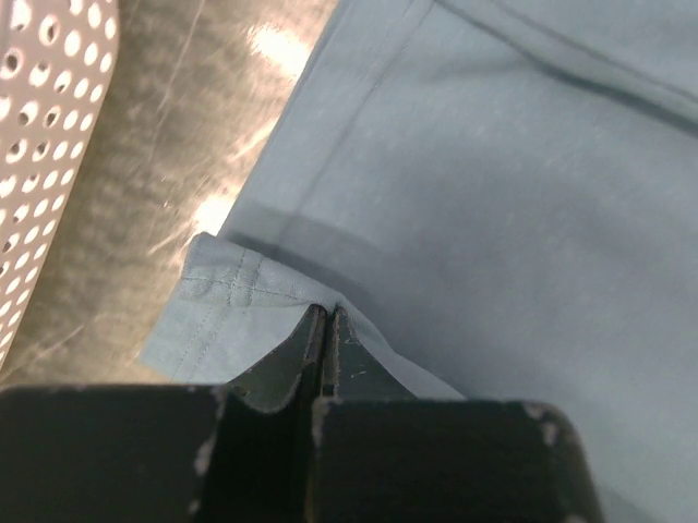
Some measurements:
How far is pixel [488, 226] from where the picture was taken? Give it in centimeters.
16.7cm.

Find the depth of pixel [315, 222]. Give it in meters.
0.172m.

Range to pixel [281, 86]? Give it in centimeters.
16.4cm.

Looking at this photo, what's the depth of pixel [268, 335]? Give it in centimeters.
17.3cm.

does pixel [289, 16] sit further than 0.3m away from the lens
No.

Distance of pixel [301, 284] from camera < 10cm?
No.

